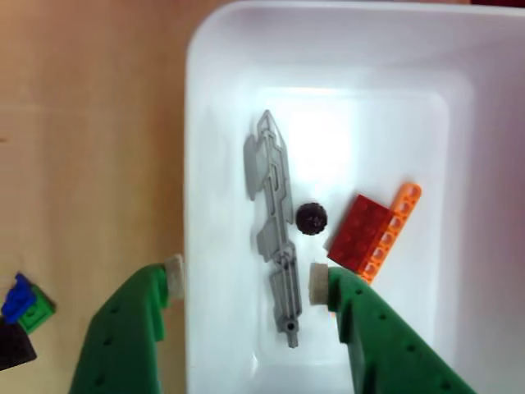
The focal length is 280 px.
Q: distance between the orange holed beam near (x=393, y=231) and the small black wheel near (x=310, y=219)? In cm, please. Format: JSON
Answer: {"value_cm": 5.8}
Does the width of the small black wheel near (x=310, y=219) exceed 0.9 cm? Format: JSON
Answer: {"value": true}
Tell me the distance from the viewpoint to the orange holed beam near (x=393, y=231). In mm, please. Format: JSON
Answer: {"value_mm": 195}
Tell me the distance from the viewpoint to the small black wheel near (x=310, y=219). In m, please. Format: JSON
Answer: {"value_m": 0.192}
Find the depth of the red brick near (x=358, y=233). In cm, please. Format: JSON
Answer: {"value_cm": 19.5}
